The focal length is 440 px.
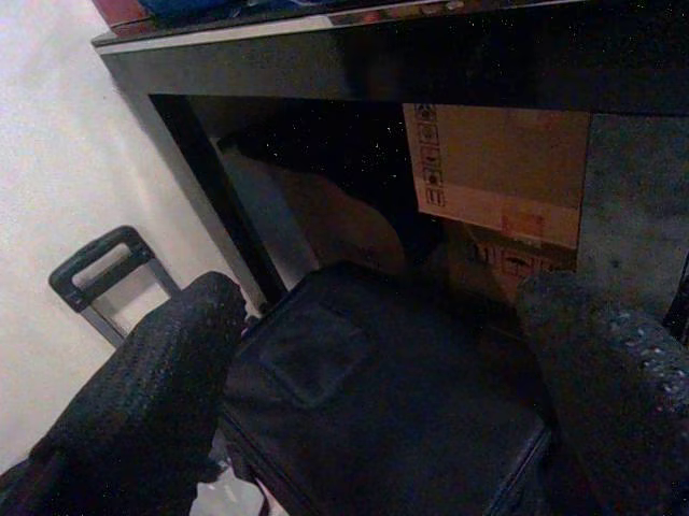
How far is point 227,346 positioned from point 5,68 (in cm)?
68.0

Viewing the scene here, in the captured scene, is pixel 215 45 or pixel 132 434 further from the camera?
pixel 215 45

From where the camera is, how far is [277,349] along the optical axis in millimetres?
648

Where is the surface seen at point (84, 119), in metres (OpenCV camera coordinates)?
(-0.386, -0.206, 0.636)

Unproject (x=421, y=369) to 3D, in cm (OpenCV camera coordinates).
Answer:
(9.2, 13.8, 54.9)

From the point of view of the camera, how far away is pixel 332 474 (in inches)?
19.39

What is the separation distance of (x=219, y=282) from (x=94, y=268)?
2.336 ft

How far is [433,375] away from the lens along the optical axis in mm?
538

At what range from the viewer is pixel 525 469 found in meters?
0.44

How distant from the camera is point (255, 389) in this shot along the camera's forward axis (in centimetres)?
60.9

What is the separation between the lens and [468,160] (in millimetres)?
397

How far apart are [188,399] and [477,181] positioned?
0.37 meters

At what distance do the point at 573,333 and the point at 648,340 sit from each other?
12mm

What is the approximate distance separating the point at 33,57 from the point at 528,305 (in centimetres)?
71.8

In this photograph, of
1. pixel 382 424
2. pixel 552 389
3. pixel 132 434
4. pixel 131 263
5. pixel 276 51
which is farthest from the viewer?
pixel 131 263

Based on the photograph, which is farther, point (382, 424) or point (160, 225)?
point (160, 225)

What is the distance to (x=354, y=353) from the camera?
0.60m

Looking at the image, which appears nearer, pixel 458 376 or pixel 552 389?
pixel 552 389

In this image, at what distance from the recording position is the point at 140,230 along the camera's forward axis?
2.424 feet

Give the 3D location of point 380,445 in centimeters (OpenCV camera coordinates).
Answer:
(3.7, 21.2, 49.6)

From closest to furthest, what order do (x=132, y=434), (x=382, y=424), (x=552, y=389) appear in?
(x=132, y=434) → (x=552, y=389) → (x=382, y=424)

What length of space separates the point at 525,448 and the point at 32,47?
774 millimetres

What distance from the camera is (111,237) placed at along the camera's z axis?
695 mm
